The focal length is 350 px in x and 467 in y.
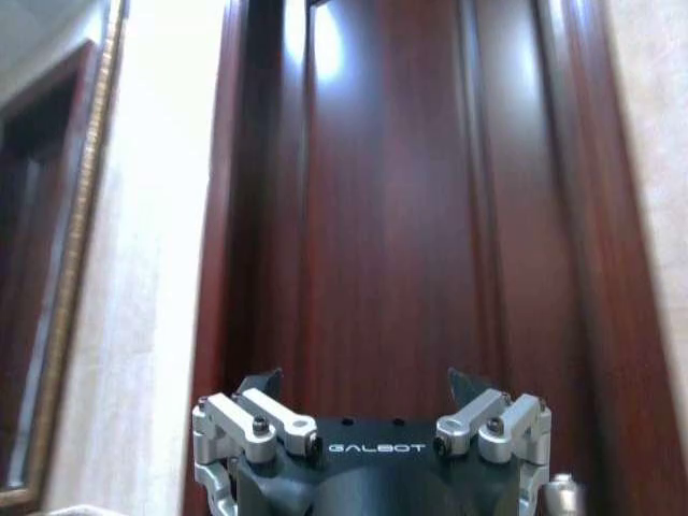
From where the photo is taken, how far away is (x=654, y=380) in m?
0.409

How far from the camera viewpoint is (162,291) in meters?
0.885

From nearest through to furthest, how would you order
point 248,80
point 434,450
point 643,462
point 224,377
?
point 434,450
point 643,462
point 224,377
point 248,80

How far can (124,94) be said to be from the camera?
1070 mm

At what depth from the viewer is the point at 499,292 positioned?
607 mm

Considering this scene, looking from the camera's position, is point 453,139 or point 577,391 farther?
point 453,139

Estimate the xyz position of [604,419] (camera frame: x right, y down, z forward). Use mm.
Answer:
(326, 153, 449)

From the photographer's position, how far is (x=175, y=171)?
965 mm

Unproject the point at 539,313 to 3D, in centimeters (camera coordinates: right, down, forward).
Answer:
(30.7, 6.3, 57.1)

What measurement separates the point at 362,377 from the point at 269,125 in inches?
22.83

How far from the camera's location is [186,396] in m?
0.771

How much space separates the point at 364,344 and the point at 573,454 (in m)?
0.366

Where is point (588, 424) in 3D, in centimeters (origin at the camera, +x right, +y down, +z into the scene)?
(33.3, 17.1, 48.9)

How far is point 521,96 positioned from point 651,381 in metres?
0.418

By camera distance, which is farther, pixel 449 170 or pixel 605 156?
pixel 449 170

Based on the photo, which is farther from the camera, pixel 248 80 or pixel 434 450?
pixel 248 80

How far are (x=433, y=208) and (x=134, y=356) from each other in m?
0.785

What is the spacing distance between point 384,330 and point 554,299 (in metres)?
0.297

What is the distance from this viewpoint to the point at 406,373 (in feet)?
2.153

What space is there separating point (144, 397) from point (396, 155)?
0.732 m

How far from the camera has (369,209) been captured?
762 millimetres

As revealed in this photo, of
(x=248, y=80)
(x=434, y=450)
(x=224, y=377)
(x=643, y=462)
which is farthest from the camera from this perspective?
(x=248, y=80)

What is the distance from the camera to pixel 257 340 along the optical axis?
0.830 m
